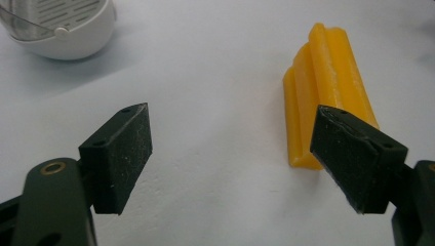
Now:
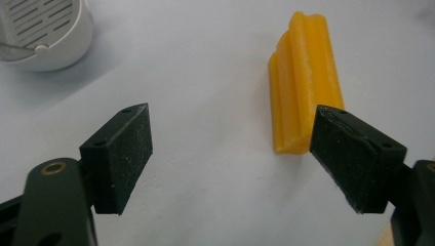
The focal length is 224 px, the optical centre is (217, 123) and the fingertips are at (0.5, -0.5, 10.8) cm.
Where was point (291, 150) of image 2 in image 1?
[308, 162]
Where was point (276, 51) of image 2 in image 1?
[292, 65]
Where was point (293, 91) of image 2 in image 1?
[315, 95]
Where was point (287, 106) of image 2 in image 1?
[307, 111]
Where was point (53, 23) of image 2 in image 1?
[77, 15]
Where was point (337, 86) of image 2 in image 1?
[362, 90]
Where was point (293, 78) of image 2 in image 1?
[314, 83]
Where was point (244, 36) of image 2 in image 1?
[260, 52]
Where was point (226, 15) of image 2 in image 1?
[243, 33]
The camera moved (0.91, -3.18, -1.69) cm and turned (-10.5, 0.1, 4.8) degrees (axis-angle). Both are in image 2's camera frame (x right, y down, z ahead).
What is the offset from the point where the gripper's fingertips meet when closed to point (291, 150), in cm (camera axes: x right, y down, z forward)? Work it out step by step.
Match in image 1: (308, 162)
Lens distortion: small
Without the rotation = (308, 162) rotated by (10.5, -0.1, -4.8) degrees = (308, 113)
Shift in y = 113 - 150 = -37 px
Pixels from centre = 113 - 123 = -10 px
Depth = (focal length · move down - pixels from centre · move ahead) / shift = (224 · (-3.18) - (-10) · (-1.69)) / (-37) = (-712.32 - 16.9) / (-37) = -729.22 / (-37) = 19.7 cm
Right of the camera = (x - centre x) · depth / focal length = (291 - 217) · 19.7 / 224 = 6.5 cm
Down from the camera = (y - centre y) · depth / focal length = (150 - 123) · 19.7 / 224 = 2.4 cm
From the fingertips = (right, down, depth) - fingertips = (6.5, 2.4, 19.7) - (0.5, -0.5, 10.8) = (6.0, 2.9, 8.9) cm
Between the fingers? no
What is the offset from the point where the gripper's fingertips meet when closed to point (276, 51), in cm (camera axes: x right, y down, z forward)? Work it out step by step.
Match in image 1: (292, 65)
Lens distortion: small
Without the rotation = (292, 65) rotated by (10.5, -0.1, -4.8) degrees = (290, 12)
Shift in y = 12 - 51 = -39 px
Pixels from centre = 12 - 123 = -111 px
Depth = (focal length · move down - pixels from centre · move ahead) / shift = (224 · (-3.18) - (-111) · (-1.69)) / (-39) = (-712.32 - 187.59) / (-39) = -899.91 / (-39) = 23.1 cm
Right of the camera = (x - centre x) · depth / focal length = (276 - 217) · 23.1 / 224 = 6.1 cm
Down from the camera = (y - centre y) · depth / focal length = (51 - 123) · 23.1 / 224 = -7.4 cm
From the fingertips = (right, down, depth) - fingertips = (6.1, -7.4, 23.1) - (0.5, -0.5, 10.8) = (5.6, -6.9, 12.3) cm
Between the fingers? no
